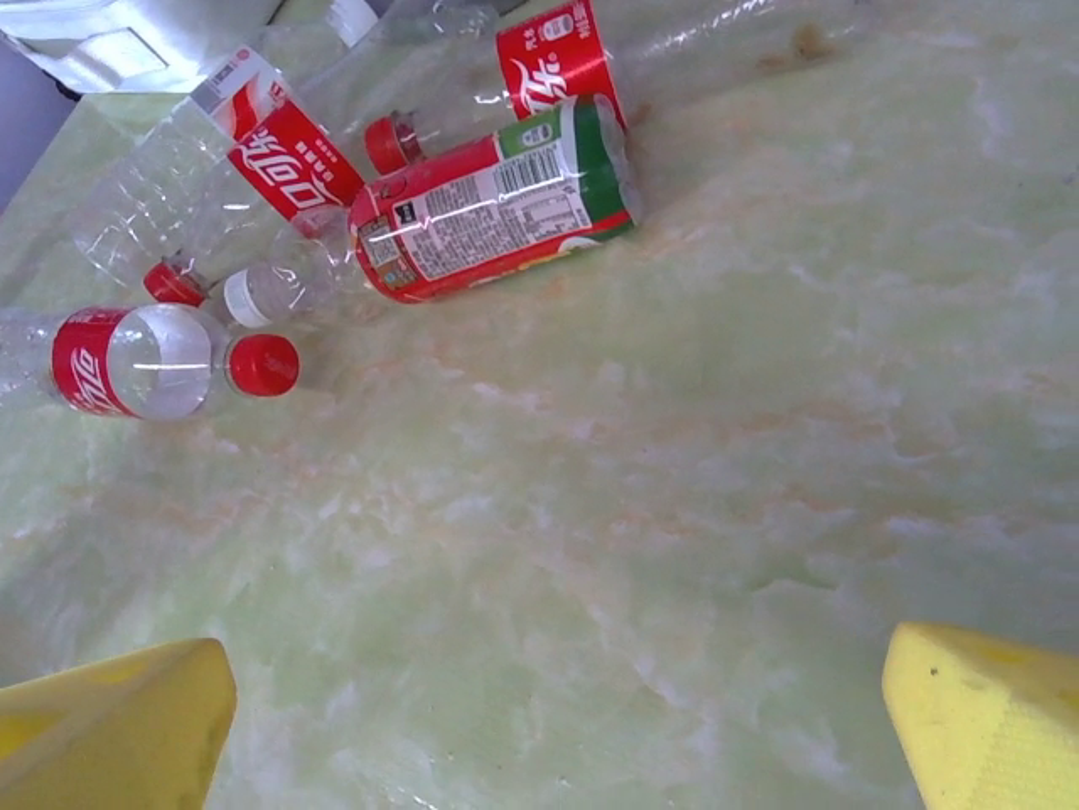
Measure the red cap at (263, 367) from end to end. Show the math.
Physical size ≈ 2.9 cm
Edges: (263, 334), (263, 395)
Size in the image = 395 - 334 = 61 px
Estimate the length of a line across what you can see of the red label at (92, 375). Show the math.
Physical size ≈ 5.3 cm
Edges: (89, 309), (94, 412)
Size in the image = √((94 - 89)² + (412 - 309)²) = 103 px
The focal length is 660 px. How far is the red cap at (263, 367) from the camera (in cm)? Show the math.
Distance = focal length · physical size / size in the image = 660 · 2.9 / 61 = 31.4 cm
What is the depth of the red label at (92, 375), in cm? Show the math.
Distance = focal length · physical size / size in the image = 660 · 5.3 / 103 = 34.0 cm
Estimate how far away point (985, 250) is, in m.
0.24
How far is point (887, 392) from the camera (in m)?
0.24
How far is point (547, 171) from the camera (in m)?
0.26
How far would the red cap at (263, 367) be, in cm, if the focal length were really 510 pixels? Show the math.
Distance = focal length · physical size / size in the image = 510 · 2.9 / 61 = 24.2 cm
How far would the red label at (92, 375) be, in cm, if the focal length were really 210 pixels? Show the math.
Distance = focal length · physical size / size in the image = 210 · 5.3 / 103 = 10.8 cm
